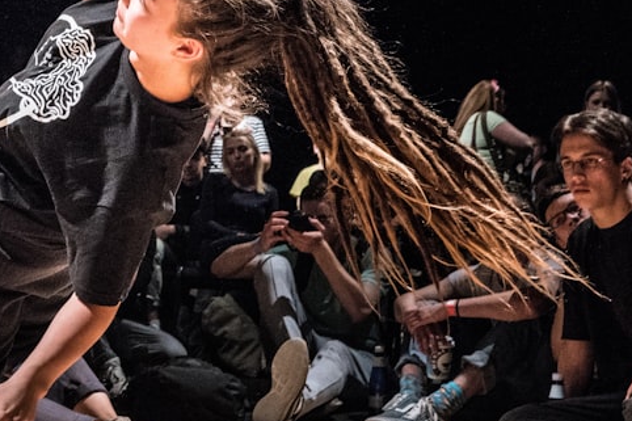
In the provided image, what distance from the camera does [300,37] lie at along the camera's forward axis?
1390 millimetres

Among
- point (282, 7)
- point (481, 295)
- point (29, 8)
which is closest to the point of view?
point (282, 7)

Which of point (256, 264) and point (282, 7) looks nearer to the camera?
point (282, 7)

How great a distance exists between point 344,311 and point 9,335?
233 centimetres

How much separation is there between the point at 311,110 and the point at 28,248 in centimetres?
55

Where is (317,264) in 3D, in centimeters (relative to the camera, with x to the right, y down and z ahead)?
(0, 21, 390)

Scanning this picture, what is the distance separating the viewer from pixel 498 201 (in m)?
1.56

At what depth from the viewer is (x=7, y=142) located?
61.8 inches

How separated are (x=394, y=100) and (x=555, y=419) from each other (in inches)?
61.7

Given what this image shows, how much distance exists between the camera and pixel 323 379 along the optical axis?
11.4 ft

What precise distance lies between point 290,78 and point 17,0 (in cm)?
602

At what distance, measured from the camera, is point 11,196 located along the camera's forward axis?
5.14 feet

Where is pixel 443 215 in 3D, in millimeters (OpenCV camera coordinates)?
(190, 7, 1530)

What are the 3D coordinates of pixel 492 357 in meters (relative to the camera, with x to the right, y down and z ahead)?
(0.59, 0.50, 3.49)

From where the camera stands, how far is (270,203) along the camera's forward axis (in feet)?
14.3

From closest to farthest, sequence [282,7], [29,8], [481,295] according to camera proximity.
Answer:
1. [282,7]
2. [481,295]
3. [29,8]

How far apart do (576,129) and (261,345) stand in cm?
167

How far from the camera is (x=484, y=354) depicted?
3.48m

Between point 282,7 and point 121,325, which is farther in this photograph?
point 121,325

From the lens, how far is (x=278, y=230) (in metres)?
3.53

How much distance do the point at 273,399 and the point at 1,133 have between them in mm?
1814

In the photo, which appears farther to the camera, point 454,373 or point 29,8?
point 29,8

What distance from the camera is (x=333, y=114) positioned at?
55.0 inches
